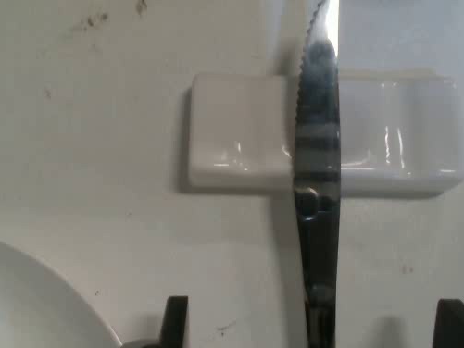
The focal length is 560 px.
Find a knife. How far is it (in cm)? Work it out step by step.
Position in the image: (318, 231)
Opposite edges: (294, 200), (339, 200)
Apparent span = 339 - 294 = 45 px
Real span ≈ 1.6 cm
Distance = focal length * real span / apparent span = 560 * 1.6 / 45 = 19.9 cm
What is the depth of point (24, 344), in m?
0.21
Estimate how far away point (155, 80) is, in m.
0.23
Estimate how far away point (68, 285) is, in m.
0.19
